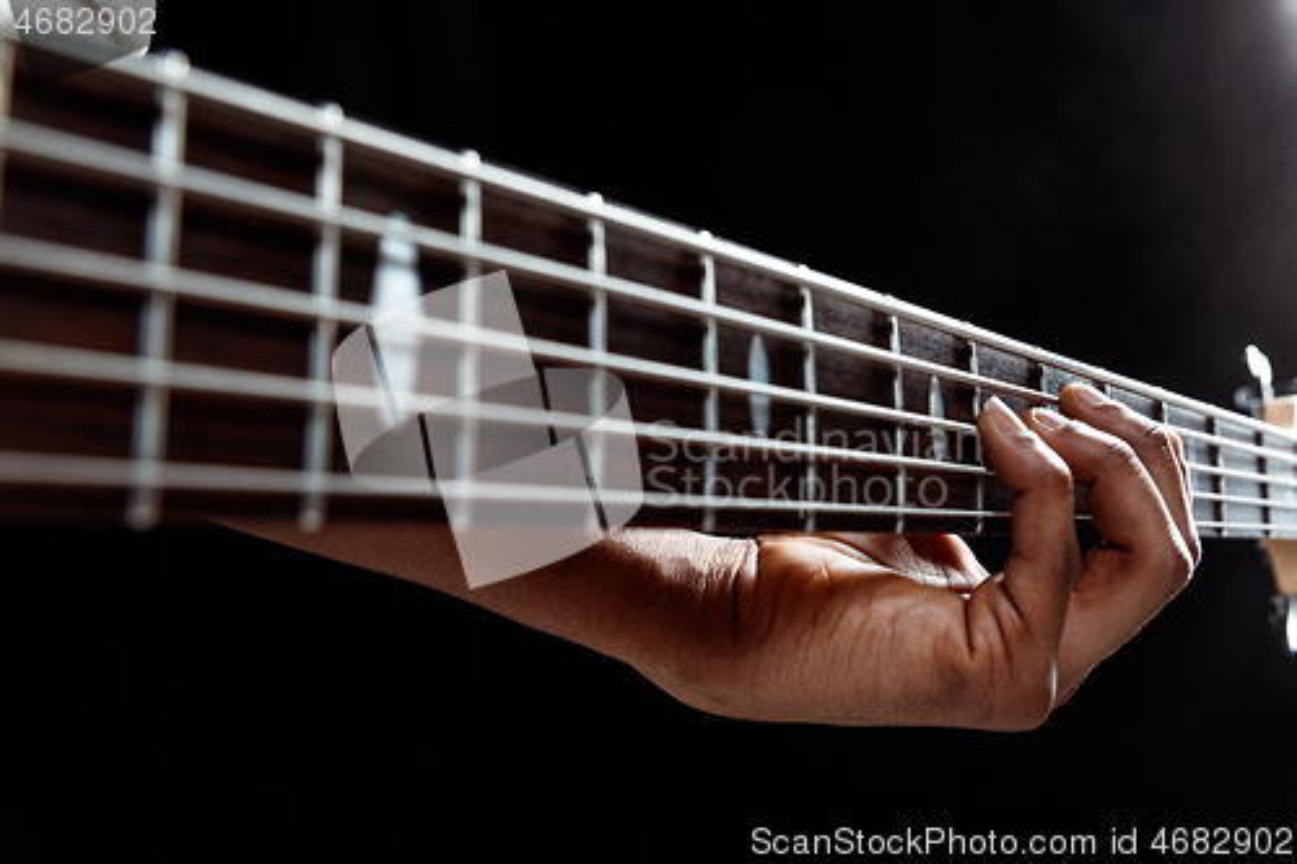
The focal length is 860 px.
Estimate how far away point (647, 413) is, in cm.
14.1
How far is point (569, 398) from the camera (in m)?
0.131
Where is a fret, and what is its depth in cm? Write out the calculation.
Location: (156, 304)
Edges: (141, 528), (177, 55)
Size in the image = sqrt((177 - 141)**2 + (528 - 55)**2) = 474 px
Real size ~ 5.4 cm
Depth = focal length * real size / size in the image = 860 * 5.4 / 474 = 9.8 cm
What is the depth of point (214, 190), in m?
0.102
